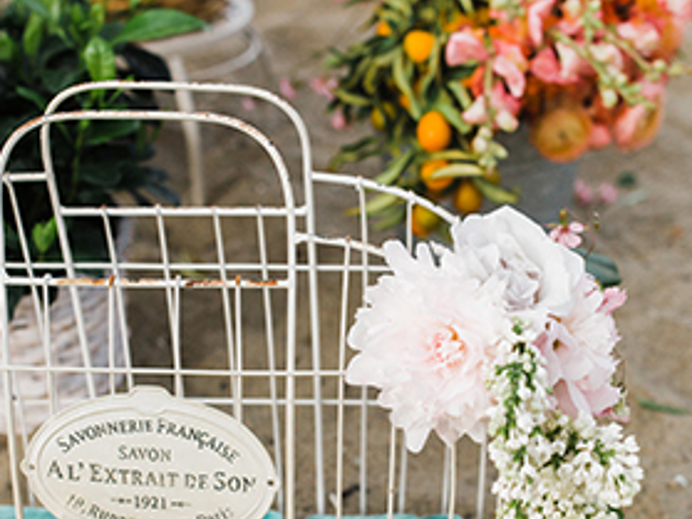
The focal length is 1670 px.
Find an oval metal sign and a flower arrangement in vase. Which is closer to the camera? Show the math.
Oval metal sign: at (150, 470), depth ≈ 97.9 cm
Flower arrangement in vase: at (524, 21), depth ≈ 142.3 cm
Compare the depths: 97.9 < 142.3
Answer: oval metal sign
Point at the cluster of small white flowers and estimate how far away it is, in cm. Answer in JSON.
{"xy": [564, 482], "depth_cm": 89.3}
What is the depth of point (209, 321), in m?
1.584
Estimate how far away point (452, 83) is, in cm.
146.2
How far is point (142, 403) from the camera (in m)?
0.958
